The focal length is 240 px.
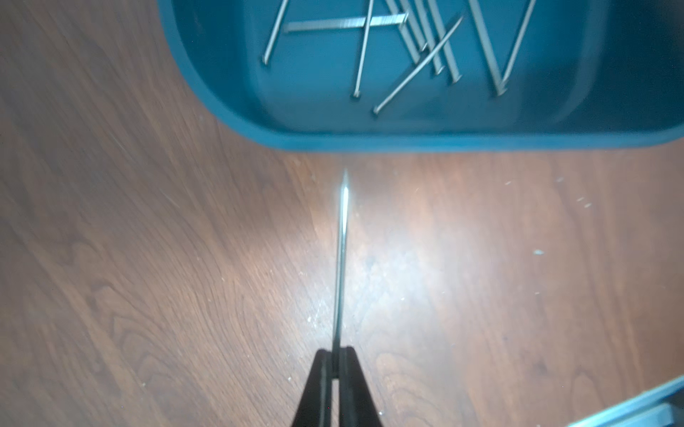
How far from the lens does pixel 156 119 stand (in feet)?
0.501

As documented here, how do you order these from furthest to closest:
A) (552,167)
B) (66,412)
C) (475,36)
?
(66,412), (552,167), (475,36)

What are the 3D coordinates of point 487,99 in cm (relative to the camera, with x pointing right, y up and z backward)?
(9.6, 7.0, -15.4)

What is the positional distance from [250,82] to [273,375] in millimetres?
199

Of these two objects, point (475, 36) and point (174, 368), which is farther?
point (174, 368)

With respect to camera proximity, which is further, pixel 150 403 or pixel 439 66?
pixel 150 403

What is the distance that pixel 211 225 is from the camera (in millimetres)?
166

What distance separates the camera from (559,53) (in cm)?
14.9

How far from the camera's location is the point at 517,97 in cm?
15.4

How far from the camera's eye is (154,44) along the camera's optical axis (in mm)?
145

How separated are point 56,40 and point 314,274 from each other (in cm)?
20.8

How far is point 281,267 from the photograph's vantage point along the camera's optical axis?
0.173m

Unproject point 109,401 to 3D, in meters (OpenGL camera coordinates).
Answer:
(-0.181, -0.138, -0.188)

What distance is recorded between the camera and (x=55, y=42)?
0.470ft

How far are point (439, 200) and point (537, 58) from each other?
10.0cm

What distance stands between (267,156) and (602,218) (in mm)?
244

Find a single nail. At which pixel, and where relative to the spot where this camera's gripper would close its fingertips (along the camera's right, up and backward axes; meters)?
(342,259), offset (0.003, 0.021, -0.075)

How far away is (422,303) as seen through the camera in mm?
183

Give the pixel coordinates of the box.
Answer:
(333, 139)
